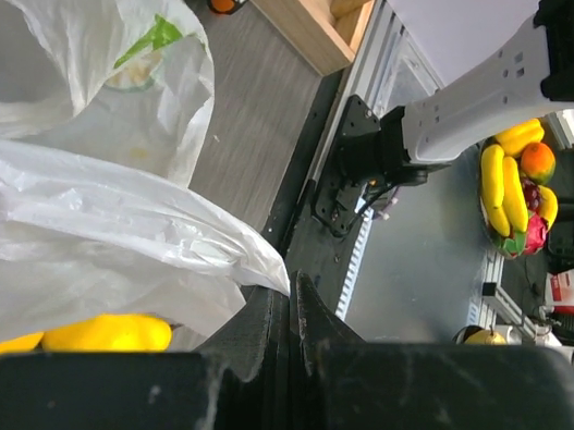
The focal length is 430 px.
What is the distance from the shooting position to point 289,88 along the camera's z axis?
0.527 m

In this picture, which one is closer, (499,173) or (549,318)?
(499,173)

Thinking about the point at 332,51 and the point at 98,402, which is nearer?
the point at 98,402

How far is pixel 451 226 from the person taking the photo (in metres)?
0.775

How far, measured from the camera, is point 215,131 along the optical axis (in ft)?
1.463

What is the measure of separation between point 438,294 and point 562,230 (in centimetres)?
355.0

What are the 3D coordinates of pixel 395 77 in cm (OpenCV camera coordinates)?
(17.8, -22.4, 69.7)

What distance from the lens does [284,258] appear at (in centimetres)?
49.5

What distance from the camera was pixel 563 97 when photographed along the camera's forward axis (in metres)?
0.257

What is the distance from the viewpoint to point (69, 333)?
0.277 metres

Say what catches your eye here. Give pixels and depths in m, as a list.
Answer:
- yellow fruit [111, 333]: 0.286 m

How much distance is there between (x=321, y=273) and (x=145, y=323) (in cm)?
26.5

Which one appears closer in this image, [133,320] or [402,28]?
[133,320]

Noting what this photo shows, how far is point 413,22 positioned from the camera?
0.723 m

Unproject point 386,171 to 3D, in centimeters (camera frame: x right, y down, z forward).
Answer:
(11.7, -5.1, 50.3)

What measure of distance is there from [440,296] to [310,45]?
0.464m

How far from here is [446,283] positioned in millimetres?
740

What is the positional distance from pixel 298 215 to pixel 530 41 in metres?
0.303
